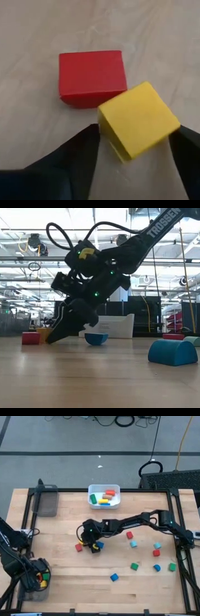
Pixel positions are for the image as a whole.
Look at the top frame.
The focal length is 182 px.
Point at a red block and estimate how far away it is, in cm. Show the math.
Pixel: (92, 78)
Edges: (59, 81), (125, 77)
Size in pixels = √((125 - 59)² + (81 - 77)²) = 66 px
Real size ≈ 3.7 cm
Distance = focal length · real size / size in pixels = 182 · 3.7 / 66 = 10.2 cm
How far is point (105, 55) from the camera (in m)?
0.11
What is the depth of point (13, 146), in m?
0.10
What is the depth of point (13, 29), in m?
0.13
